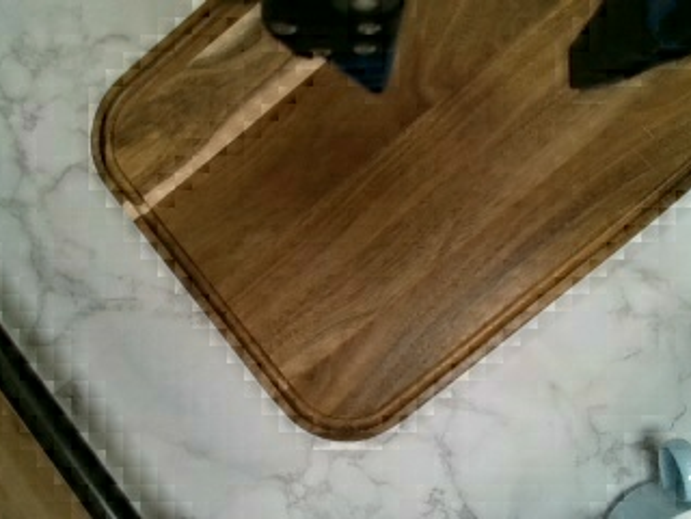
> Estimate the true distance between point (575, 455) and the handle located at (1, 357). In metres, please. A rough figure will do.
0.36 m
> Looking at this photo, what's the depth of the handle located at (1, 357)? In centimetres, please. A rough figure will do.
39 cm
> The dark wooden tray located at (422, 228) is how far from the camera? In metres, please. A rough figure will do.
0.45 m
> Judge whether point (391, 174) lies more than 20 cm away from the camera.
yep
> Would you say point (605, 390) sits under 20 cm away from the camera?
nope
